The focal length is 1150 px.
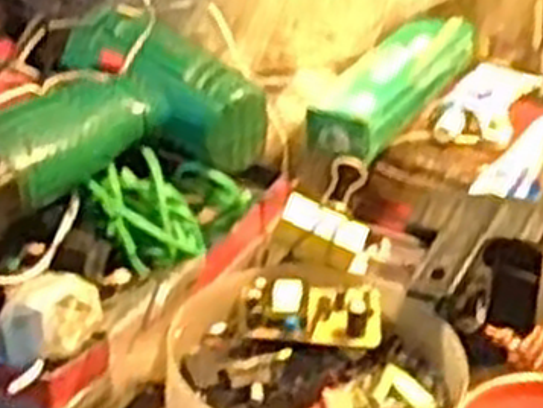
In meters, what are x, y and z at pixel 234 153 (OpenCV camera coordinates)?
(-0.017, -0.024, 0.549)

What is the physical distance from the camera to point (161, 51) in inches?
21.89

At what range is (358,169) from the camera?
0.568 metres

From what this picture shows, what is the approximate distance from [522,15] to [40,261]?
310 millimetres

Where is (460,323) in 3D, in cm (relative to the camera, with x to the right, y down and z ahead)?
(8.8, 5.6, 53.8)

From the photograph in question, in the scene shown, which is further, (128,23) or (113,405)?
(128,23)

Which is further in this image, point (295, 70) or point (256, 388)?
point (295, 70)

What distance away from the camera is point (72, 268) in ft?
1.746

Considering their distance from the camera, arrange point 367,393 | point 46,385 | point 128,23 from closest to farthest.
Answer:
point 46,385 < point 367,393 < point 128,23

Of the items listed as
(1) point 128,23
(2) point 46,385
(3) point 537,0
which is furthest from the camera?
(3) point 537,0

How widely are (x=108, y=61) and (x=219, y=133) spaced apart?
74mm

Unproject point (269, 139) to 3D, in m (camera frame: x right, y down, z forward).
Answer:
(-0.001, -0.033, 0.583)

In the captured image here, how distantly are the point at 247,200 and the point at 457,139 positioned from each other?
114 millimetres

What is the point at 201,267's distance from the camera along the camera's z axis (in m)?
0.543

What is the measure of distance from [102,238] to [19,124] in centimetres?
7.2

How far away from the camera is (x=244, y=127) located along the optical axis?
54.6 centimetres

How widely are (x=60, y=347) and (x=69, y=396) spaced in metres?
0.025

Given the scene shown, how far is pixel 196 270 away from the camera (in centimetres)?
54.0

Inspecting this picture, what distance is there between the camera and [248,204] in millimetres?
573

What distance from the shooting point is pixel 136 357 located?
0.502 meters

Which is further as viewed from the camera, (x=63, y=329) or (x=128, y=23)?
(x=128, y=23)

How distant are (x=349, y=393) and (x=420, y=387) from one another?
4.8 centimetres

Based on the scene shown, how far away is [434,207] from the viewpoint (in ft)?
1.858
